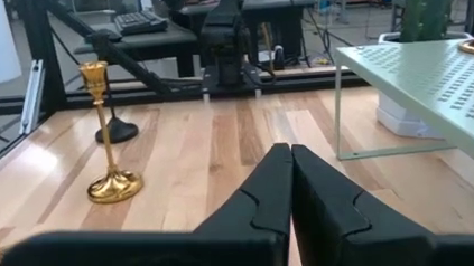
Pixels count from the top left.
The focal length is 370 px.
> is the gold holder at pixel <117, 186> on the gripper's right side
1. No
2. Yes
1. No
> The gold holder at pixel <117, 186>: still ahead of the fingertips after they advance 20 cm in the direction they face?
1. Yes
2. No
1. Yes
